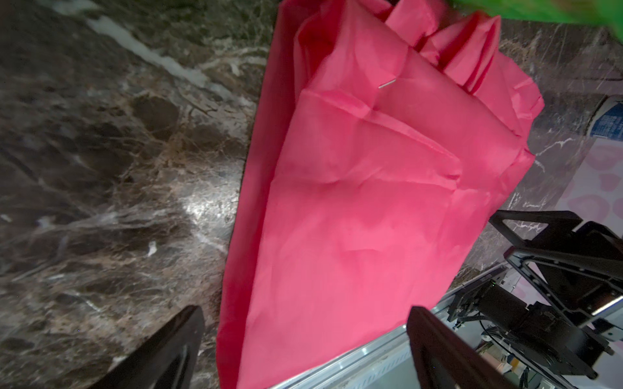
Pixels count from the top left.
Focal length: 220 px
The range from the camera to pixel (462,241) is 22.1 cm.
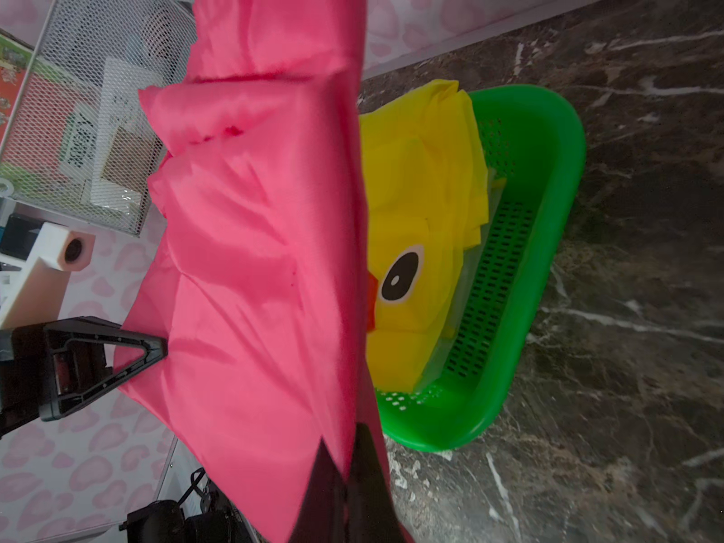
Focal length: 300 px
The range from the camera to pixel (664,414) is 22.2 cm.
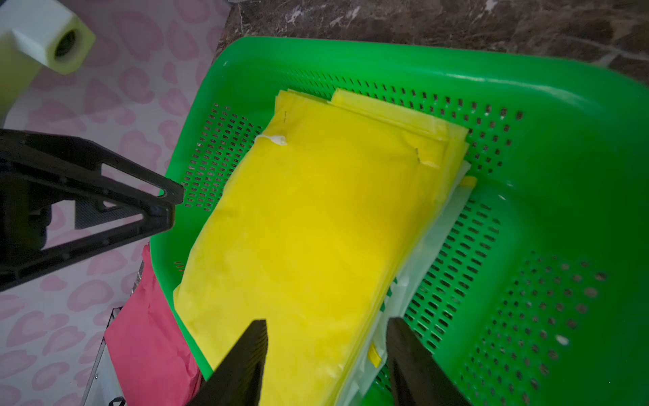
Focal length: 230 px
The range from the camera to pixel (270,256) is 18.7 cm.
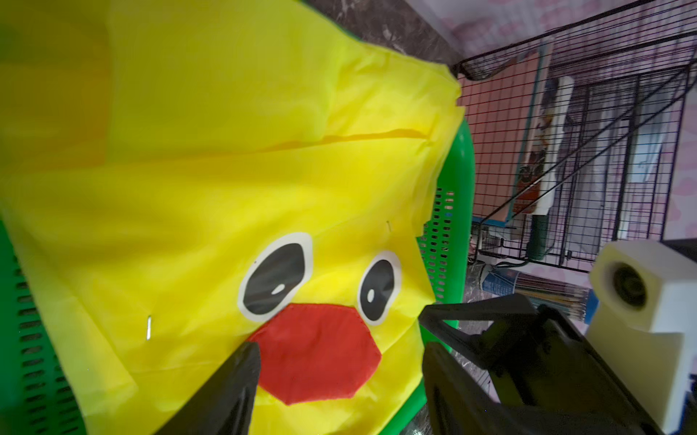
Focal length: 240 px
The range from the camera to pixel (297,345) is 15.8 cm.
